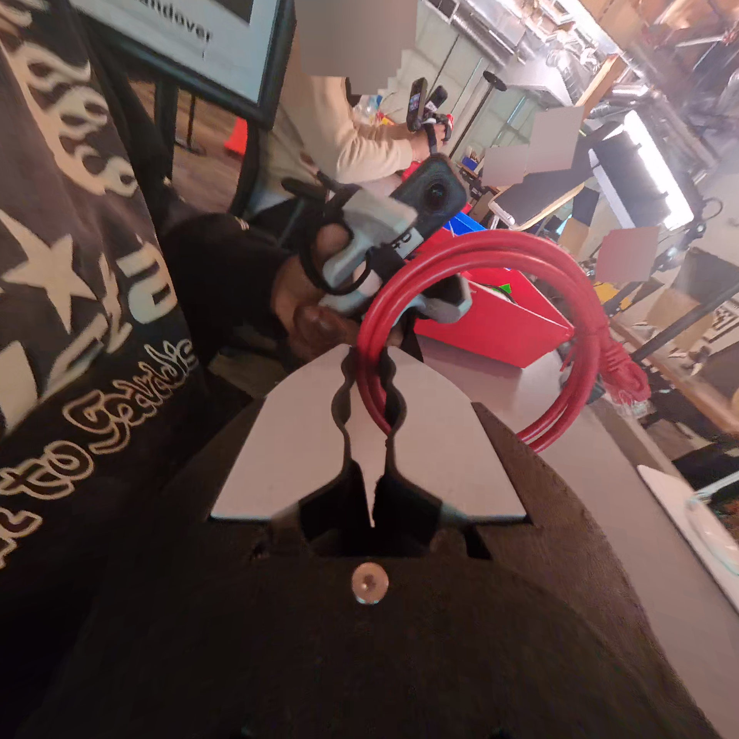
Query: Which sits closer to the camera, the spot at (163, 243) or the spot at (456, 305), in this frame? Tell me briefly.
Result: The spot at (456, 305), it seems.
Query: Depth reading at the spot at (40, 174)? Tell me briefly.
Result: Depth: 15.6cm.
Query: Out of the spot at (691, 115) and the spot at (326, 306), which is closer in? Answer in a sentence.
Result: That would be the spot at (326, 306).
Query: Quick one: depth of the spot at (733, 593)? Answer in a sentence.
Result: The camera is 39.3cm from the spot at (733, 593).
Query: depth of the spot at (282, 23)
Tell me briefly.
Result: Somewhere near 36.7cm.
